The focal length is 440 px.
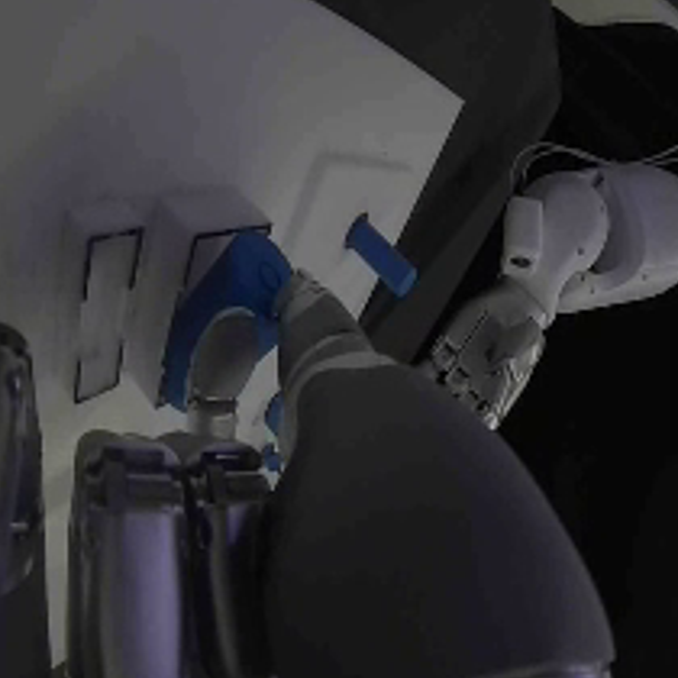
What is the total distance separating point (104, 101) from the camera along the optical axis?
0.096 m

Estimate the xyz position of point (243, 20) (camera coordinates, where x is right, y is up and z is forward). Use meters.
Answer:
(-0.027, 0.078, 0.118)

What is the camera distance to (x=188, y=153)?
0.425 ft

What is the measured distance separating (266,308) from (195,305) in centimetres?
2.5

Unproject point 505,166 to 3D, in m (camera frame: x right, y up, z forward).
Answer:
(0.211, 0.175, 0.520)

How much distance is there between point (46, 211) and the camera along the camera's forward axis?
9.7cm

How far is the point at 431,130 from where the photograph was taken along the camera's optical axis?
27.5 cm

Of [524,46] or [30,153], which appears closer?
[30,153]

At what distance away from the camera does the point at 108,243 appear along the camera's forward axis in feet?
0.351

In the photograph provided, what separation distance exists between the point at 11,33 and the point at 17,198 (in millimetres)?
34

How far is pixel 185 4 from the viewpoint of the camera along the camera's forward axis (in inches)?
3.94

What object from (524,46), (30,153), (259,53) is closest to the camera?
(30,153)

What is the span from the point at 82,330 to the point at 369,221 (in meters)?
0.185

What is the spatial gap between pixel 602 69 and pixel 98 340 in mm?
1419

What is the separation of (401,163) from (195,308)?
0.170 metres

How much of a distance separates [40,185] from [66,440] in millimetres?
91

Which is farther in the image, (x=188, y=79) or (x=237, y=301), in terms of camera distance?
(x=237, y=301)

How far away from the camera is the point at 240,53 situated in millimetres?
124

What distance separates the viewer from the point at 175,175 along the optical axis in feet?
0.428

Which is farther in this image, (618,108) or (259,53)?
(618,108)

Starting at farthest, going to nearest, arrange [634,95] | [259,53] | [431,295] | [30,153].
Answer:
[634,95] → [431,295] → [259,53] → [30,153]

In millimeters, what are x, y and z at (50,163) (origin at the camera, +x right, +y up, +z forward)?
(-71, 38, 91)

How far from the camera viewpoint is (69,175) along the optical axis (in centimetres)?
9.8
